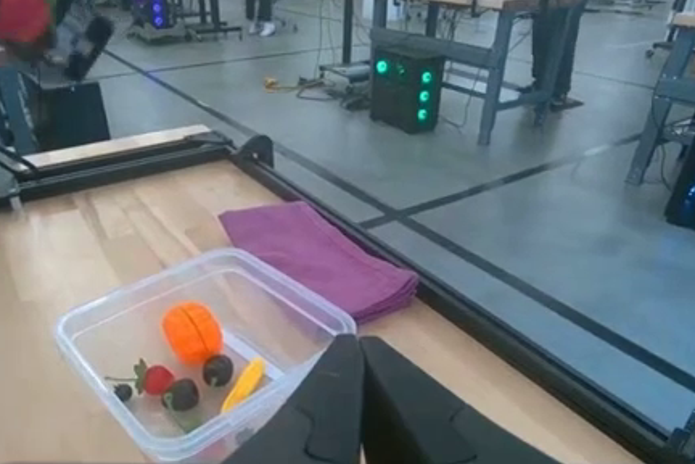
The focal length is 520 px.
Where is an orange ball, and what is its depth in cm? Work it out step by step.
Location: (190, 326)
Edges: (176, 307), (209, 356)
Size in pixels = √((209 − 176)² + (356 − 307)²) = 59 px
Actual size ≈ 5.0 cm
Depth = focal length × actual size / size in pixels = 520 × 5.0 / 59 = 44.1 cm
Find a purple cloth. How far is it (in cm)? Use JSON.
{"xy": [283, 232], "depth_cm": 59.9}
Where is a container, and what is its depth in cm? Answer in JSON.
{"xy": [279, 321], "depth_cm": 45.1}
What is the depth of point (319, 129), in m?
3.574
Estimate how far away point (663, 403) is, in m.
1.552
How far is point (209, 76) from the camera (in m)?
4.737
